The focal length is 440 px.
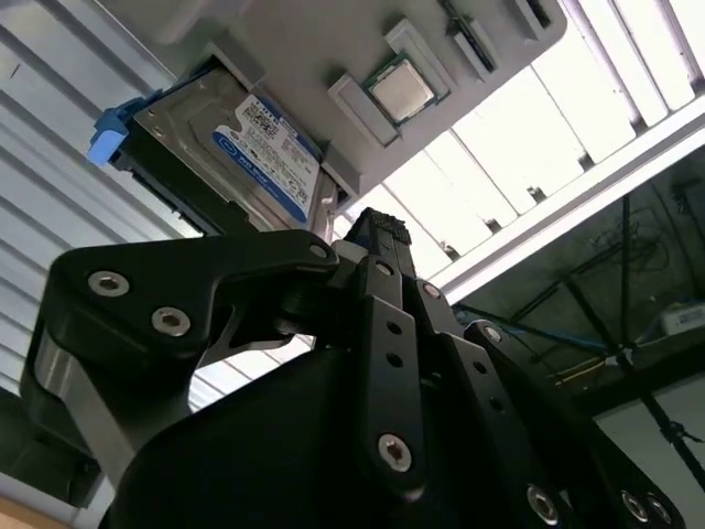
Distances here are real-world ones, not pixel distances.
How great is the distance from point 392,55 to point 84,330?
0.260 meters

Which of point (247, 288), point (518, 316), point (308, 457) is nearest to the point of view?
point (308, 457)

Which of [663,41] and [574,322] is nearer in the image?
[663,41]

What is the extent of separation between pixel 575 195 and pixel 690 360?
5.139 feet

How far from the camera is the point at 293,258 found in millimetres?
105

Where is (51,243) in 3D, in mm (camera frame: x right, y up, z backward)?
(-254, 17, -367)

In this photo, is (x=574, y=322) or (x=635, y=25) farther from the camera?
(x=574, y=322)

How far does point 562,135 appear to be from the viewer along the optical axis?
310 millimetres

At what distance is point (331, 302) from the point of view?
110mm

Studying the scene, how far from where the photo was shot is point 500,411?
3.24 inches

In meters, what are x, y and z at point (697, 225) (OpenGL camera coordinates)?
(1.006, 0.107, -1.251)

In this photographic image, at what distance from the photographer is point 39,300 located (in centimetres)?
40.2

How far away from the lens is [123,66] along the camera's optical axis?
29.1 centimetres

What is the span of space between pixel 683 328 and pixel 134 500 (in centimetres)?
176.5

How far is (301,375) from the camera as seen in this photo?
0.080 metres

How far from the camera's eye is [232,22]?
0.268 meters

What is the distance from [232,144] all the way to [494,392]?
0.533ft
